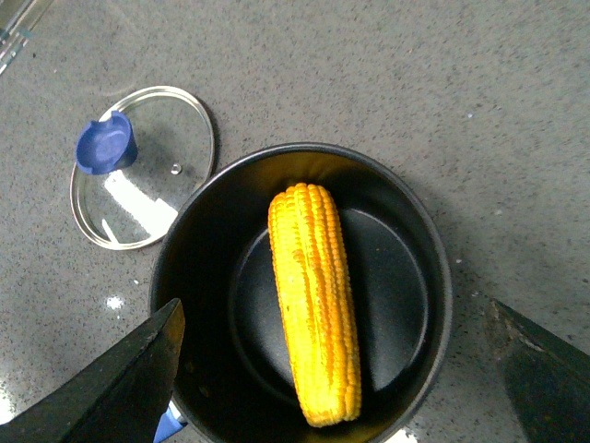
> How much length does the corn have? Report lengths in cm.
14.8 cm.
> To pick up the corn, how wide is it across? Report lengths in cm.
4.5 cm.
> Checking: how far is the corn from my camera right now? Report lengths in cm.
22.9 cm.
